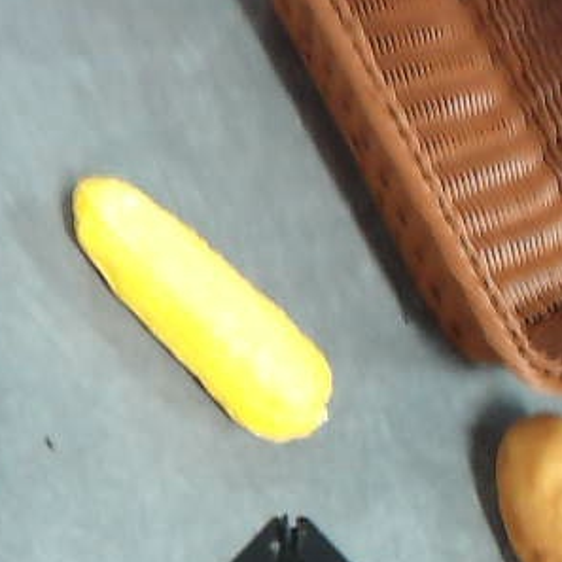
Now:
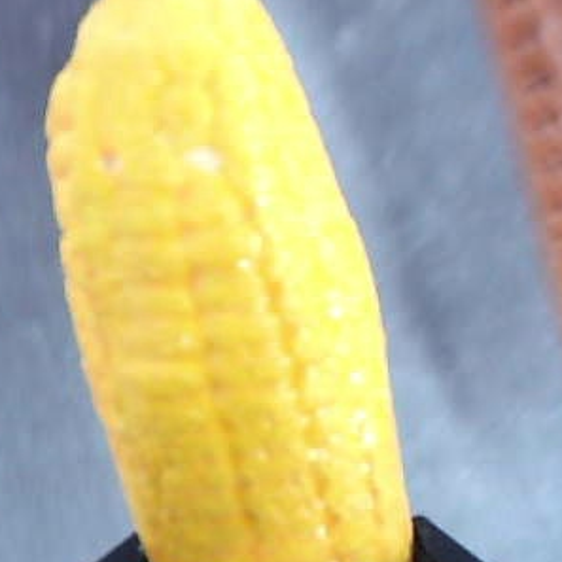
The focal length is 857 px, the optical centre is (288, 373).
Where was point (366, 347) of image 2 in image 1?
out of view
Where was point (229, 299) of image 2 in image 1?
out of view
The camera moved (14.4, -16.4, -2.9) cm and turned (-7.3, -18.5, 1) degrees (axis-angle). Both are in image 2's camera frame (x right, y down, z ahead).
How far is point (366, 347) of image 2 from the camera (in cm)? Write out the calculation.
In image 1: out of view, so can't triangulate
Estimated depth ≈ 15.7 cm
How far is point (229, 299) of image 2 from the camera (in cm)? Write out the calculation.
In image 1: out of view, so can't triangulate
Estimated depth ≈ 14.7 cm
